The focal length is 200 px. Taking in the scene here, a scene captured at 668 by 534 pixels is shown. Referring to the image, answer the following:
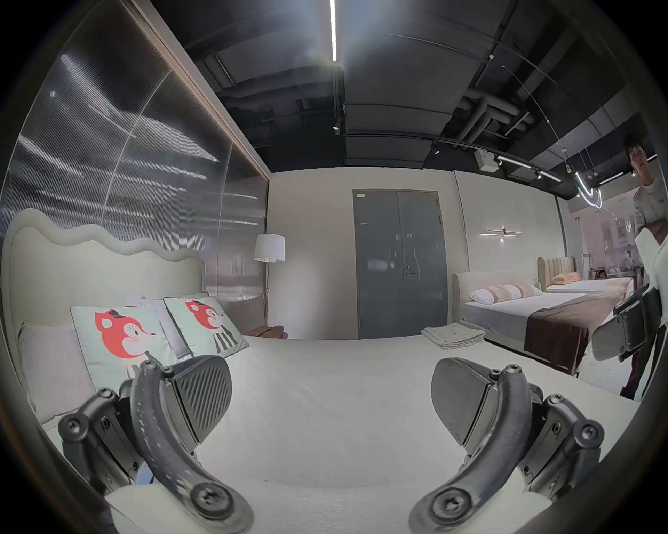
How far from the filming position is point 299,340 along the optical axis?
4.083 feet

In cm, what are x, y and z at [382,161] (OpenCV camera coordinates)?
(77.5, -169.3, 283.5)

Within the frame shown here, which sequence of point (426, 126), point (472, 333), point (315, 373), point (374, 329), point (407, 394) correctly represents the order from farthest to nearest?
point (374, 329) > point (426, 126) > point (472, 333) > point (315, 373) > point (407, 394)

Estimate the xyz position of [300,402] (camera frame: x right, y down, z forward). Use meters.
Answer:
(-0.109, 0.439, 0.533)

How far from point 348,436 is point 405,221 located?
295.6 centimetres

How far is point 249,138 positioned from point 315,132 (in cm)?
134.5

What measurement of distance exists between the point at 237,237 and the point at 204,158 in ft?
3.22

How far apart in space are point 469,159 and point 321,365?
430.2 cm

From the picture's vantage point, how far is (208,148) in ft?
4.71

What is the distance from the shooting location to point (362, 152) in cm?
264.7

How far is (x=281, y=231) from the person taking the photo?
2960 millimetres

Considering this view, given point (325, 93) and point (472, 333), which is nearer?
point (472, 333)

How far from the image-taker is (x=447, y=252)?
2812mm

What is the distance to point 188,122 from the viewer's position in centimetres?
105.8

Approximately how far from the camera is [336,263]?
9.442 feet

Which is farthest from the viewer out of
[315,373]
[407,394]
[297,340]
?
[297,340]

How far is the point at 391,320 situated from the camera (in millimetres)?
2777

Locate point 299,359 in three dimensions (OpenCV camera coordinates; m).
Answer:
(-0.178, 0.469, 0.917)

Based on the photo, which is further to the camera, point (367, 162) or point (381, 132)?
point (367, 162)

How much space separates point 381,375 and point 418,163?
10.647 feet

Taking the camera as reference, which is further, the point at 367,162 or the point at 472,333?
the point at 367,162

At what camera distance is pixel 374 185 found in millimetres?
2959

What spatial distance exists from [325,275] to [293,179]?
66.28 inches
